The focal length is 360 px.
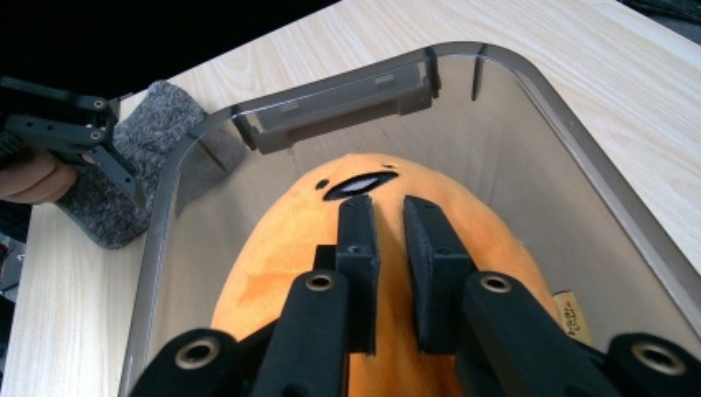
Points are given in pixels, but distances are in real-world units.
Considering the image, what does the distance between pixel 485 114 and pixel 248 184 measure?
0.405 feet

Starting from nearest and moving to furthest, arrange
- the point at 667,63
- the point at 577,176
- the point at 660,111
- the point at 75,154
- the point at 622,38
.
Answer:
the point at 577,176 < the point at 75,154 < the point at 660,111 < the point at 667,63 < the point at 622,38

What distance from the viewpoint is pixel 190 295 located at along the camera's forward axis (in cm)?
13.9

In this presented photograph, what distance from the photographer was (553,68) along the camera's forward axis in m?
0.313

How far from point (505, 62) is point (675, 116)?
208 millimetres

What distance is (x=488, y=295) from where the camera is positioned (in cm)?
6.5

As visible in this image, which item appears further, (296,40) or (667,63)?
(296,40)

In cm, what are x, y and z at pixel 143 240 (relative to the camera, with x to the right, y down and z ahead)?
(-17.9, 3.7, 30.9)

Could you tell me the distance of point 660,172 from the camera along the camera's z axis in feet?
0.795

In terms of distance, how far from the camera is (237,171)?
0.184 m

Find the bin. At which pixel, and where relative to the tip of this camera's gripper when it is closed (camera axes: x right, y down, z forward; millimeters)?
(579, 174), offset (67, -14, 6)

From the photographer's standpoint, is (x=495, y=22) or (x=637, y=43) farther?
(x=495, y=22)

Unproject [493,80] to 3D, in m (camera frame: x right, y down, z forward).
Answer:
(0.062, -0.051, 0.156)

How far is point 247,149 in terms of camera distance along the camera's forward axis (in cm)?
18.1

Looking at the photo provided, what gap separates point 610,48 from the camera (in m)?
0.310

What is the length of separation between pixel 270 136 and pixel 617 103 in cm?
27.2

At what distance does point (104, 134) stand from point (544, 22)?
0.388m

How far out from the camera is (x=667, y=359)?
0.171ft
